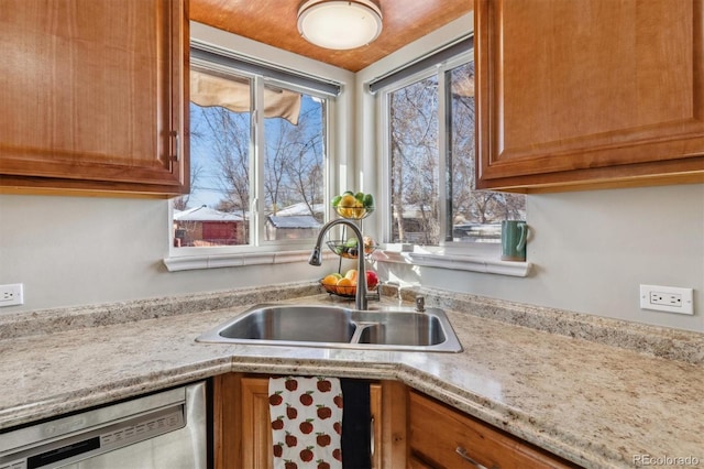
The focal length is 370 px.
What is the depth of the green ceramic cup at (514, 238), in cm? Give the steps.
Edges: (515, 220), (513, 261)
True size ≈ 15.8 cm
Size in pixels = √((515 − 513)² + (261 − 220)²) = 41 px
Depth = focal length × true size ÷ size in pixels = 370 × 15.8 ÷ 41 = 142.6 cm
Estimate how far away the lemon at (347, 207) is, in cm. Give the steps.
Edges: (347, 192), (347, 218)
True size ≈ 13.3 cm
Size in pixels = 218 − 192 = 26 px
Depth = focal length × true size ÷ size in pixels = 370 × 13.3 ÷ 26 = 189.3 cm
